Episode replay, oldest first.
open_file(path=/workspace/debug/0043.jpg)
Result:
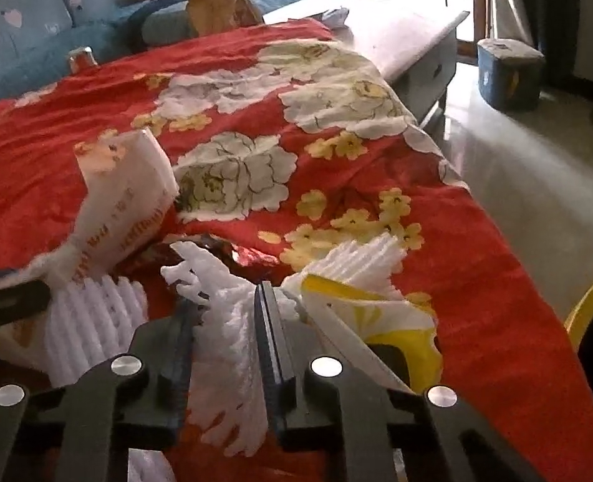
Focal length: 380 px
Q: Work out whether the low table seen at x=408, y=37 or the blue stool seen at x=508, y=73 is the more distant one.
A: The blue stool
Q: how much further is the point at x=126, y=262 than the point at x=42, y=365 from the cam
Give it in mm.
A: 57 millimeters
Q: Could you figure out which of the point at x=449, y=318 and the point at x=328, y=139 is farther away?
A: The point at x=328, y=139
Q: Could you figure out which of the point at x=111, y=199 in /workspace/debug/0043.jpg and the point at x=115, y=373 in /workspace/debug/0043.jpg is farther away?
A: The point at x=111, y=199 in /workspace/debug/0043.jpg
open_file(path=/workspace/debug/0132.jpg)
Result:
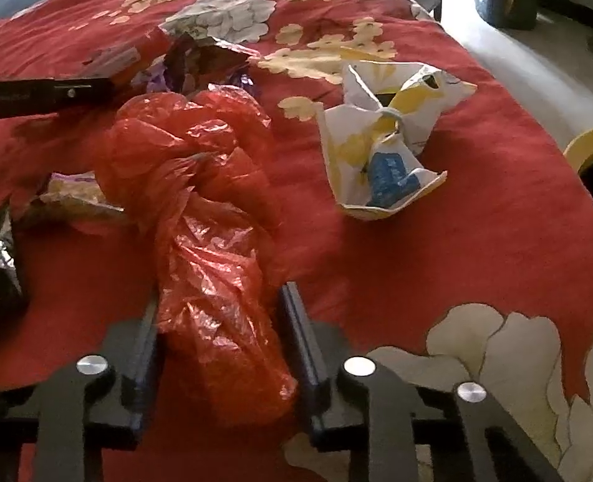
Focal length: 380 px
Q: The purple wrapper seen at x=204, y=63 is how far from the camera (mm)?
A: 176 millimeters
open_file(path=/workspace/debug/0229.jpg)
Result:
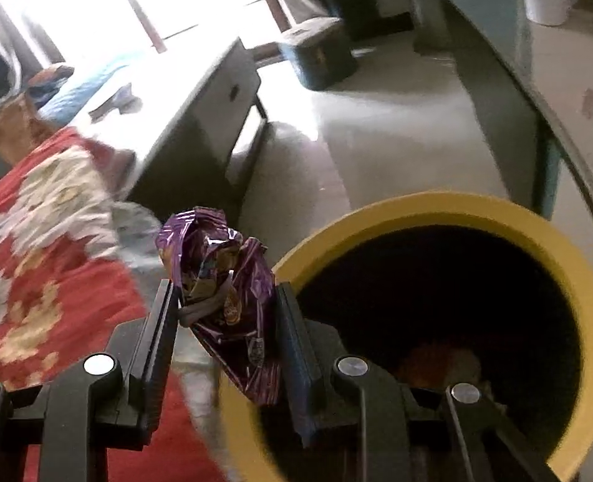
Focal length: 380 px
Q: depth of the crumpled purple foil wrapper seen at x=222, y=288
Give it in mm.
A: 112 millimeters
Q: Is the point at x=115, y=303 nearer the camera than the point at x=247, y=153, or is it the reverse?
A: The point at x=115, y=303
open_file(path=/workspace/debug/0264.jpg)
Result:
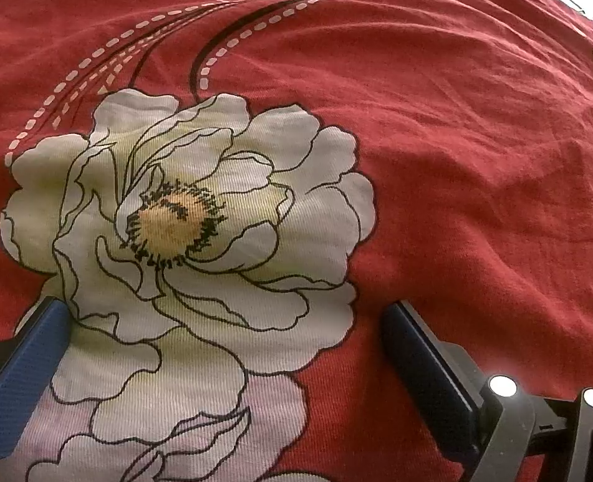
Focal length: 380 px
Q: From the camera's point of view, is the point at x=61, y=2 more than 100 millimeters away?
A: Yes
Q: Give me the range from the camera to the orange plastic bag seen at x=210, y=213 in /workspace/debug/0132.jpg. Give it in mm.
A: 115 millimeters
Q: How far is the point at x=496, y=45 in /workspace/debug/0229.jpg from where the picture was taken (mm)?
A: 586 millimeters
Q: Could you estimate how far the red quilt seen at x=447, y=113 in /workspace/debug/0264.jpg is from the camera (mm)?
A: 154 millimeters
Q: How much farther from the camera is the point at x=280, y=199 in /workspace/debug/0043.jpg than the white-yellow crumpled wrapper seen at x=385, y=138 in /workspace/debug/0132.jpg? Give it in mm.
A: 131 millimeters
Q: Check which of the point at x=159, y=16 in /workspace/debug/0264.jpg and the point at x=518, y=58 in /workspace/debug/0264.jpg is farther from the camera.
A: The point at x=518, y=58 in /workspace/debug/0264.jpg
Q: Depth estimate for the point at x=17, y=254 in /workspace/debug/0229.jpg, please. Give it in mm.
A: 337 millimeters
